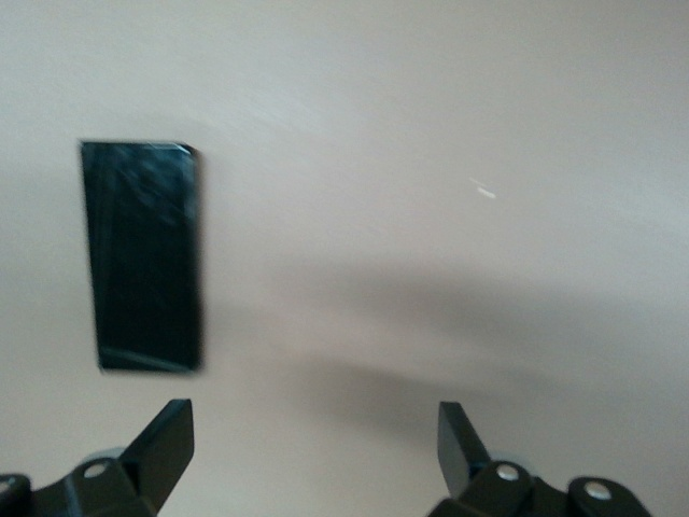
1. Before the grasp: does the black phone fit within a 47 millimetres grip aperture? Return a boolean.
False
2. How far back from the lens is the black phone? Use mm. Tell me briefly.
It's roughly 267 millimetres from the lens.
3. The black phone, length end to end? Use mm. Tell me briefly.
That's around 154 millimetres.
